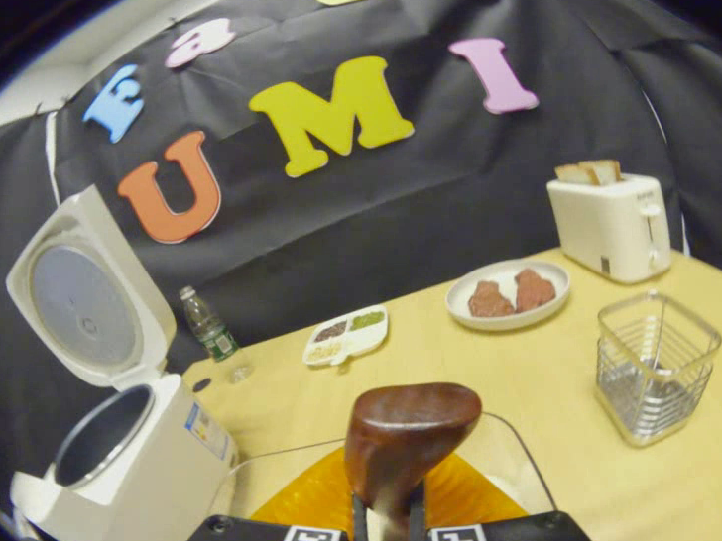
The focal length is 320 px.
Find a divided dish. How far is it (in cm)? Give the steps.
Pixel: (345, 335)
Edges: (303, 354), (388, 322)
Apparent span = √((388 − 303)² + (354 − 322)²) = 91 px
Physical span ≈ 17.0 cm
Depth = focal length × physical span / apparent span = 320 × 17.0 / 91 = 59.8 cm
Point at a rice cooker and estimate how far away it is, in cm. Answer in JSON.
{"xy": [140, 469], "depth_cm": 17.7}
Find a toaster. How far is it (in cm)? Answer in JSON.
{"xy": [611, 222], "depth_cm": 34.8}
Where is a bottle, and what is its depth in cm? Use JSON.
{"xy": [207, 325], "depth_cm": 53.5}
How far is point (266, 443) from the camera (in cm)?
37.3
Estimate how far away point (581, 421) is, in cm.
24.0
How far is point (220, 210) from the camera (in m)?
0.717
